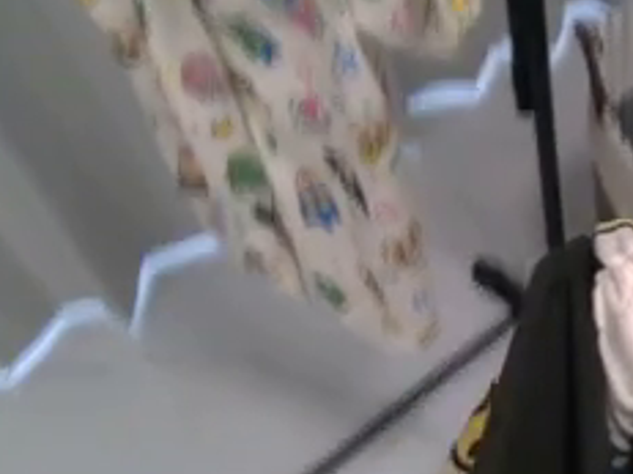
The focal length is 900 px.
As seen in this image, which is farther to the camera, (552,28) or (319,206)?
(552,28)

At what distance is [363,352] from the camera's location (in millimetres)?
1386

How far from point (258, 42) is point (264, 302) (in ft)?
2.735

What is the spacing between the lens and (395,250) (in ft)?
2.598

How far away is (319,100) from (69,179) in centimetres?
80.2

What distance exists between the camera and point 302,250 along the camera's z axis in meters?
0.891

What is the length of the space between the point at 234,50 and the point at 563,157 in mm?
988

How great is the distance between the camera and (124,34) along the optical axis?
80.1cm

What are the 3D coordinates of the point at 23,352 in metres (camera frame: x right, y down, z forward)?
(-0.447, 0.185, 1.532)

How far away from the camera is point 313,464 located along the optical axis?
4.151ft

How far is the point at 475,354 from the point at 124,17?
750 mm

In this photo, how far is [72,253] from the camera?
148.5cm

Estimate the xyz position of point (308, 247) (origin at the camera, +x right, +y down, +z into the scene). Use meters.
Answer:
(-0.003, 0.012, 0.887)

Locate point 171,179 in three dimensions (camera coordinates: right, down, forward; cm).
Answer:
(-22.0, -9.0, 152.9)

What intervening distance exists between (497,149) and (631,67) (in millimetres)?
481

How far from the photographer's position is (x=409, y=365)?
1.341 meters

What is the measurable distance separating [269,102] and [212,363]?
29.91 inches

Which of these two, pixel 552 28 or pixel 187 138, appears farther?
pixel 552 28

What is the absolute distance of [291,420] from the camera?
132.8 cm

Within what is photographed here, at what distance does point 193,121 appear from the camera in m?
0.836
